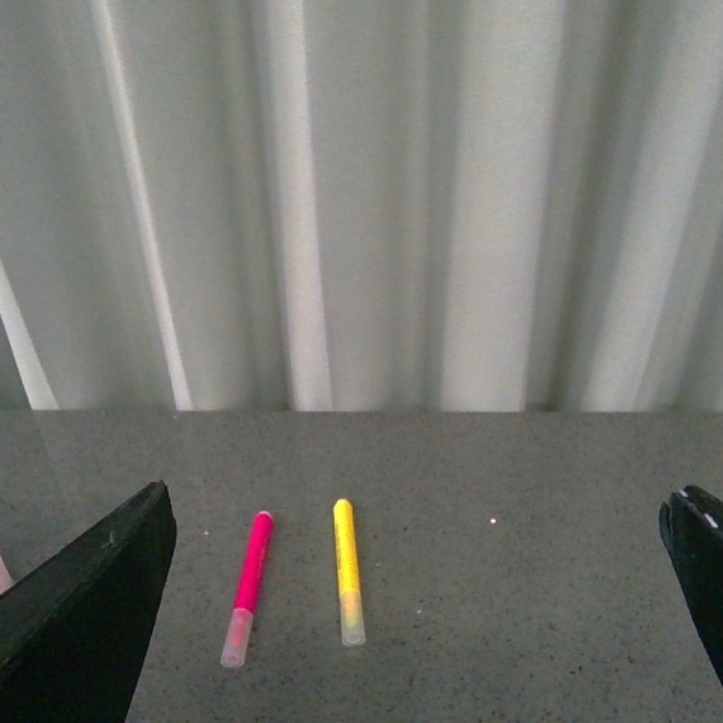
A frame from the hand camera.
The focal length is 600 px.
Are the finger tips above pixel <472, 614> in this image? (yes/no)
yes
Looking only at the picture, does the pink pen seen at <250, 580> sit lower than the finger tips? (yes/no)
yes
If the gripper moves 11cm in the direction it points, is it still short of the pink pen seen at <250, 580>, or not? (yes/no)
yes
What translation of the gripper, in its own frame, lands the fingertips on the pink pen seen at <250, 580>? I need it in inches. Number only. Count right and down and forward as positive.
[-3.5, 11.2, 8.9]
